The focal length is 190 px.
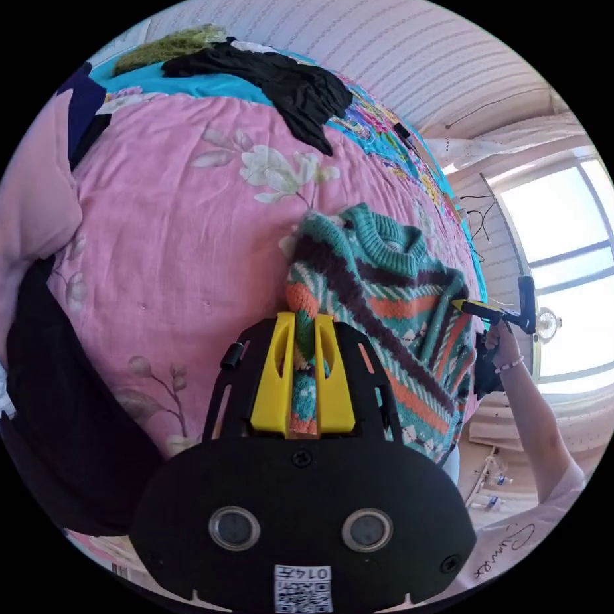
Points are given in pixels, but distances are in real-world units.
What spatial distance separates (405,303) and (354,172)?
0.301 meters

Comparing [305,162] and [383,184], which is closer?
[305,162]

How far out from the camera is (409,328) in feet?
1.025

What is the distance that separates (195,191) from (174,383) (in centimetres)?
21.8

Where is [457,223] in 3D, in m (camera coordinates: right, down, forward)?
(0.934, -0.531, 0.874)

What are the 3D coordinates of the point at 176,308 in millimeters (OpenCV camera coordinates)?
(-126, 1, 157)

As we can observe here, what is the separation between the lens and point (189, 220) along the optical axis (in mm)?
174

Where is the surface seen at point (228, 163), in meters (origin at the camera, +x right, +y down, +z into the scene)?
(-0.112, -0.204, 0.208)

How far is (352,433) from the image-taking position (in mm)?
59

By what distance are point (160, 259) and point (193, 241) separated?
0.041 metres

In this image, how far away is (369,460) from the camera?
43 millimetres

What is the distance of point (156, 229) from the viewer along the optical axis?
153 mm

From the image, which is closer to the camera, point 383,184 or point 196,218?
point 196,218

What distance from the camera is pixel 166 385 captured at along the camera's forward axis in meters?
0.138

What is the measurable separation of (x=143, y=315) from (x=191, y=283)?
0.059 meters

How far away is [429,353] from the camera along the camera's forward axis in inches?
13.19

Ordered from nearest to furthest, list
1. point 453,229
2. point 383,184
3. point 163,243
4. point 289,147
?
1. point 163,243
2. point 289,147
3. point 383,184
4. point 453,229

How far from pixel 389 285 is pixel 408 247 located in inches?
5.22

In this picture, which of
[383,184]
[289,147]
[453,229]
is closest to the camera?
[289,147]

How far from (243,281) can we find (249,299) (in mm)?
21

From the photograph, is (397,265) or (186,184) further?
(397,265)

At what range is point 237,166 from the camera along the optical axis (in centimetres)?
21.3

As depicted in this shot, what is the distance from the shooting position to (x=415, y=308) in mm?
324
